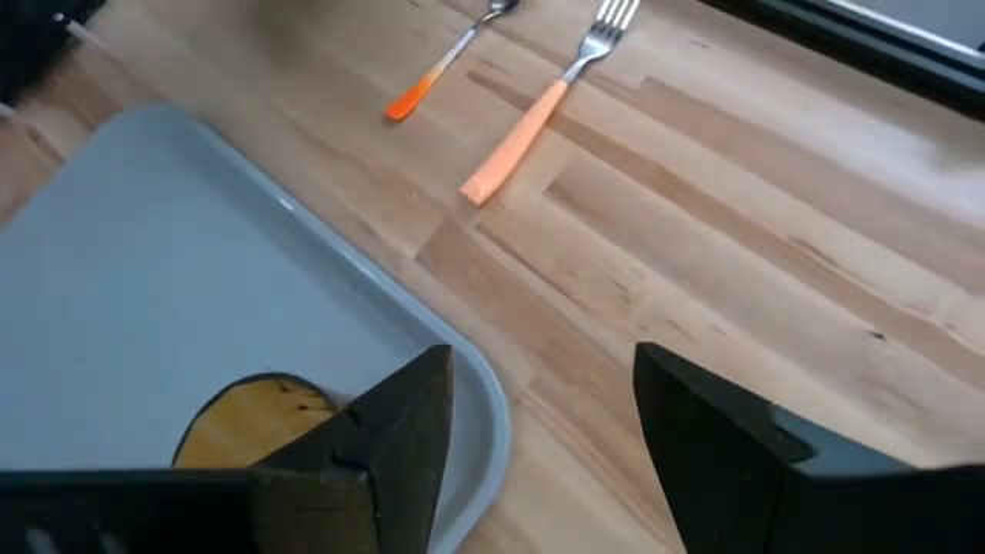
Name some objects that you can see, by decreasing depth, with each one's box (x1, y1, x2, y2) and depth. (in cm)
- gray tray: [0, 105, 511, 552]; 39.8 cm
- spoon with orange handle: [385, 0, 519, 122]; 39.0 cm
- fork with orange handle: [460, 0, 639, 206]; 35.3 cm

